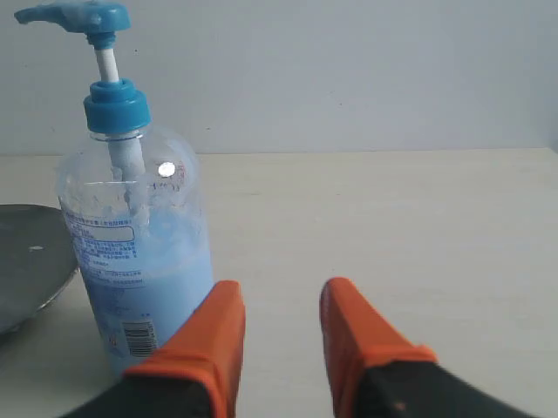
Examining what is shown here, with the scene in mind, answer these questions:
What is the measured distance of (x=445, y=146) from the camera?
703 millimetres

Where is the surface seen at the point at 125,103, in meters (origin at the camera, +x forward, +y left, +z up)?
(0.233, 0.082, 0.048)

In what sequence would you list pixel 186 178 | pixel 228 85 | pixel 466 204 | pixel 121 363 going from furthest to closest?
pixel 228 85, pixel 466 204, pixel 121 363, pixel 186 178

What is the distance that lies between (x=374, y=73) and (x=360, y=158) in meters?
0.130

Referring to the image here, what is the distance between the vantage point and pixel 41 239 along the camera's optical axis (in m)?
0.498

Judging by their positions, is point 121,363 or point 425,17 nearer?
point 121,363

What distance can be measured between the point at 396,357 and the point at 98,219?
210 millimetres

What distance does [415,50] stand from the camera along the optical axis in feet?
2.043

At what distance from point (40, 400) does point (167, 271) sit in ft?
0.512

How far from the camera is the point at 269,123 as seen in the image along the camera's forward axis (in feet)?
2.248

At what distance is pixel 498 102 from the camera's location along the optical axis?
26.11 inches

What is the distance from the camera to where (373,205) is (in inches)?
21.65

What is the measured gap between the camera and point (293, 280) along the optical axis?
1.405 ft

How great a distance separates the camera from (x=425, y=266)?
44.2cm

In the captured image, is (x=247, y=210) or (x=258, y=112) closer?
(x=247, y=210)

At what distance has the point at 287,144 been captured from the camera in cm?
70.4

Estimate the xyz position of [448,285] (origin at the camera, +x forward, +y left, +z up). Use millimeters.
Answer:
(418, -165, -89)

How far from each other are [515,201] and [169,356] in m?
0.572

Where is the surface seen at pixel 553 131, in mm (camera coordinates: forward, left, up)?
(689, -437, 97)

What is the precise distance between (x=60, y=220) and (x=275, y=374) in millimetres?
334

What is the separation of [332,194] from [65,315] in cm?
34.3

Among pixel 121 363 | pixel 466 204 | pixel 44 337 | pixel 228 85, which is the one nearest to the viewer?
pixel 121 363

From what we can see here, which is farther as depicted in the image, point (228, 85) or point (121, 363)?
point (228, 85)
